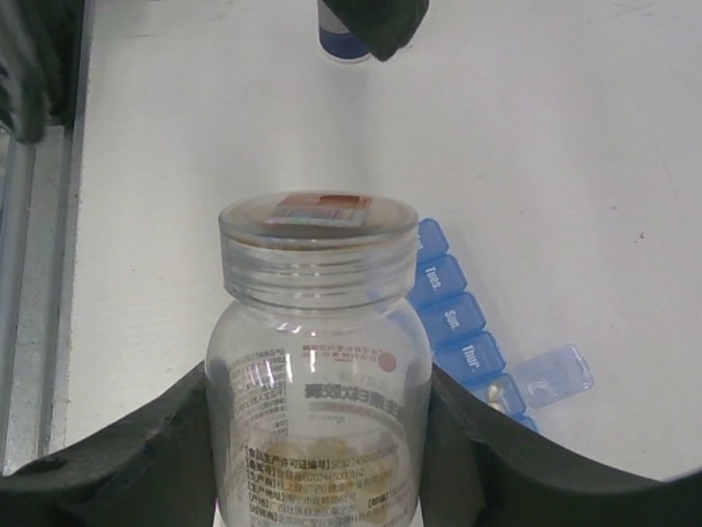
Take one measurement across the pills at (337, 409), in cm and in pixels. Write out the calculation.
Real span ≈ 4.8 cm
Endpoints: (209, 409), (427, 409)
Apparent span = 427 − 209 = 218 px
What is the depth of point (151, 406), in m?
0.105
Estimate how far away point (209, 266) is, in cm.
37.6
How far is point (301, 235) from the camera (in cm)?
9.0
